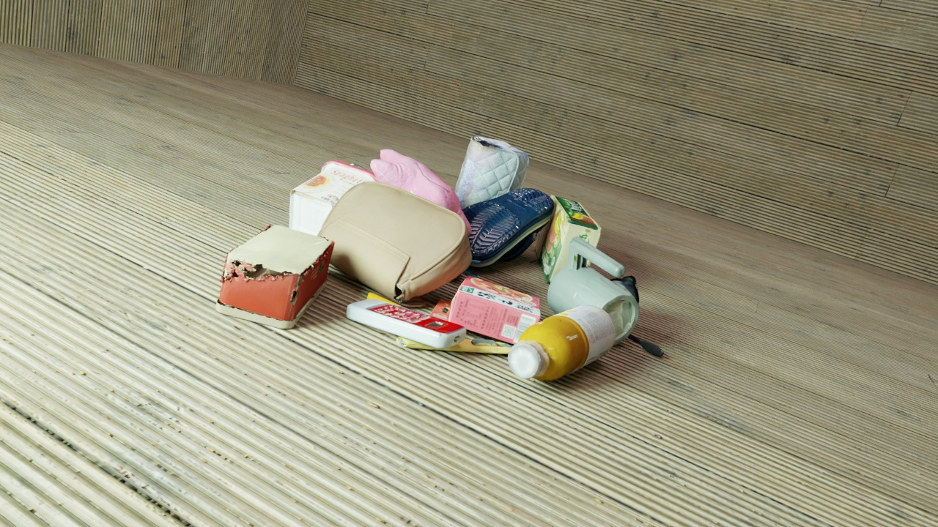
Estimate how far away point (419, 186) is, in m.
1.007
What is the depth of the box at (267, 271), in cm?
75.9
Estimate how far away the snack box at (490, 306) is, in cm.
83.9
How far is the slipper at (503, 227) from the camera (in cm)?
116.7
